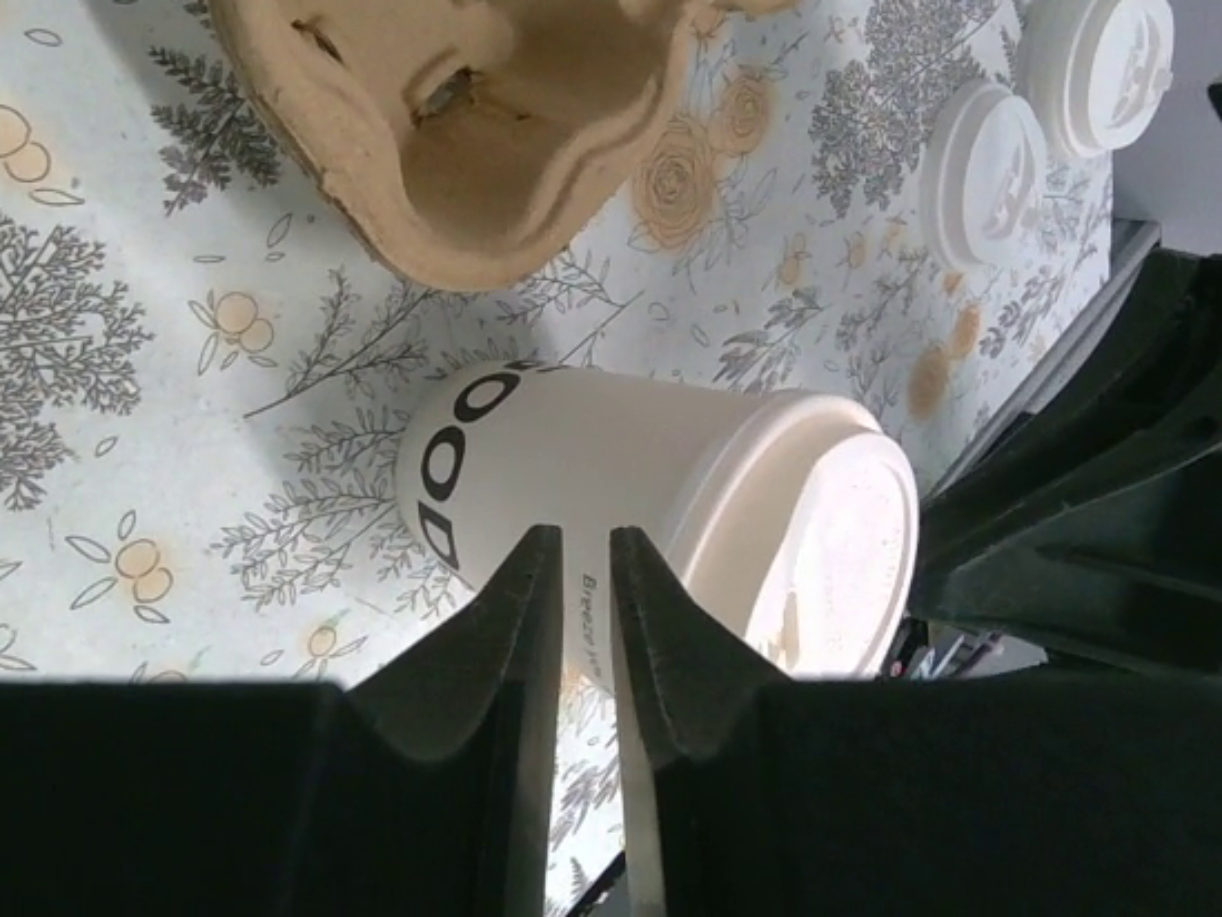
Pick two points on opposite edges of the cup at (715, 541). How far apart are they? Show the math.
Physical size ≈ 13.3 cm
Endpoints: (399, 506), (912, 563)
Size in pixels = √((912 − 399)² + (563 − 506)²) = 516 px
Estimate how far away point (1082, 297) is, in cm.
60.1
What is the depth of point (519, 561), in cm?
12.3
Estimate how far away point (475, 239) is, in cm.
20.8
